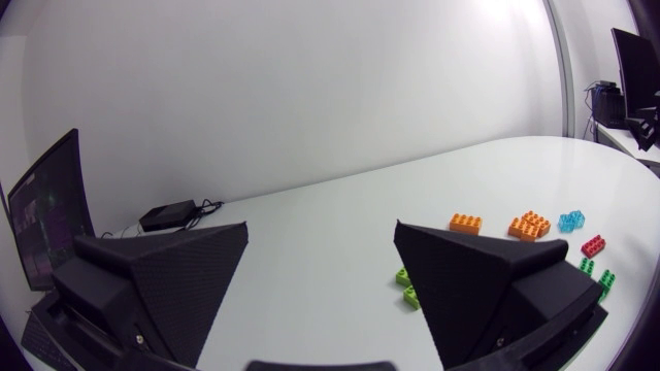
How far is the spot at <448, 110> from where the picture was taken in meters? Leave out the unit.
0.782
I need to know: is the spot at <275, 79> over 0.3 m from the camera? (yes/no)
Yes.
I need the actual distance from the spot at <292, 256> to the spot at <391, 17>, not the on-screen one. [meters] Leave out the unit.
0.808
how far away is the spot at <422, 235> from the camera in this shot
[meters] Leave out the unit.
0.084
distance camera the spot at <292, 256>
[meters] Leave out the unit.
0.455
How far back from the lens is the spot at <391, 17> in meters? Leave out the unit.
0.674
distance from camera to the spot at <318, 133> in meters? Leave out the unit.
0.789
